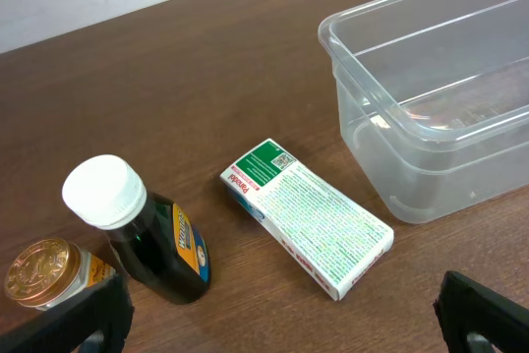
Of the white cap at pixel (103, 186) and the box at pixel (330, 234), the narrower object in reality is the white cap.
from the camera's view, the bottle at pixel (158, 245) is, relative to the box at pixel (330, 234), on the left.
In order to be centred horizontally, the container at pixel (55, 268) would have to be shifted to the right.
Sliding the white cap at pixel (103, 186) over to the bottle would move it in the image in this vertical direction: down.
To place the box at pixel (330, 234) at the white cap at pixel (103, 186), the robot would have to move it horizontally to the left in the image.
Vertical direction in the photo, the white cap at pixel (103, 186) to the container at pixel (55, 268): down.
